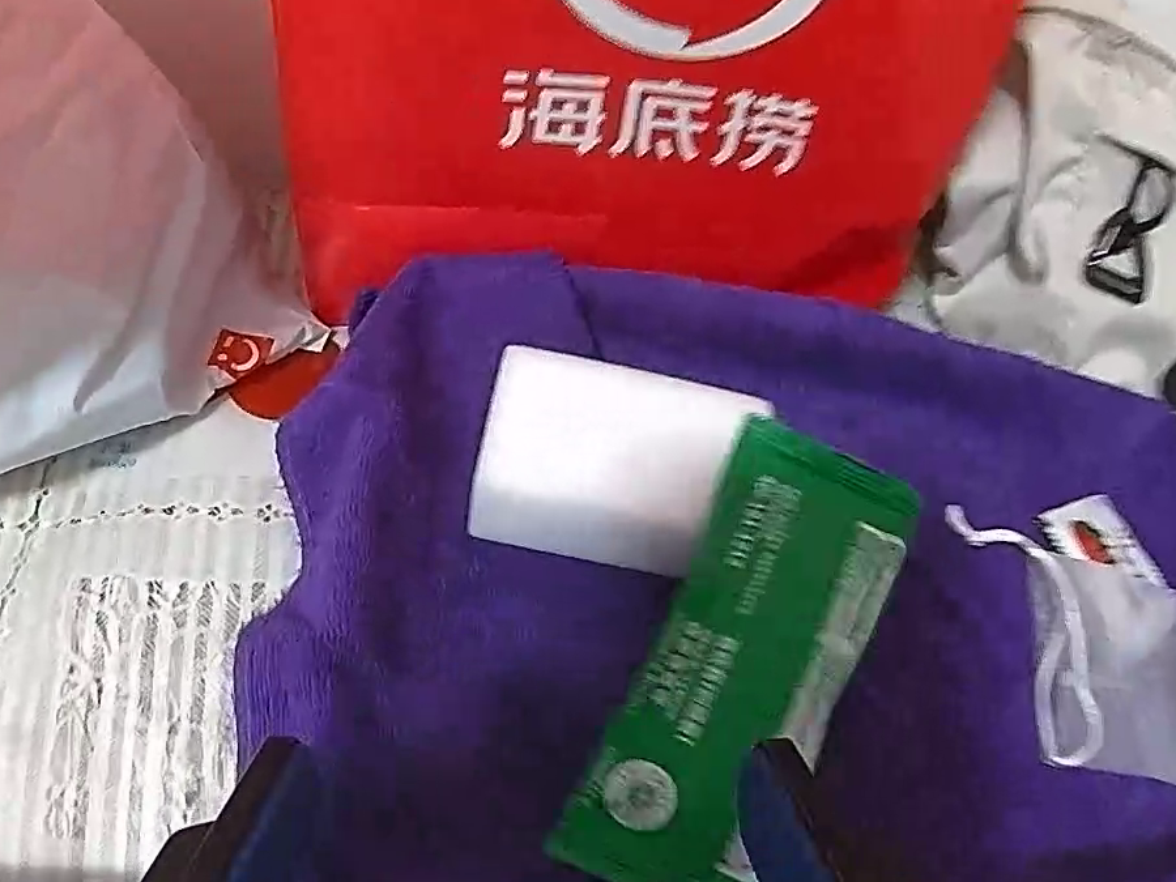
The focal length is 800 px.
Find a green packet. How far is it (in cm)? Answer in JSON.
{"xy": [733, 652], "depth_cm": 19.5}
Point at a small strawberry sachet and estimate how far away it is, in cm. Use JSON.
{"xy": [1099, 548], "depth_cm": 25.3}
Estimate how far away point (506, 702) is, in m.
0.200
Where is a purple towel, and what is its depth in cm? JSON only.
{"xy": [491, 659], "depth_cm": 20.7}
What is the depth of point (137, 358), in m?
0.215
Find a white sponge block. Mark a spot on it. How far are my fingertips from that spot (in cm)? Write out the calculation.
Where the fingertips would meet: at (527, 755), depth ≈ 13.1 cm
White sponge block: at (596, 456), depth ≈ 21.0 cm
Ahead = object depth - fingertip depth = 21.0 - 13.1 = 7.9 cm
Right of the fingertips ≈ 1.8 cm
Down from the fingertips ≈ -5.8 cm
Total distance = √(ahead² + right² + down²) = √(7.9² + 1.8² + (-5.8)²) = 10.0 cm
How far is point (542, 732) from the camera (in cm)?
19.8
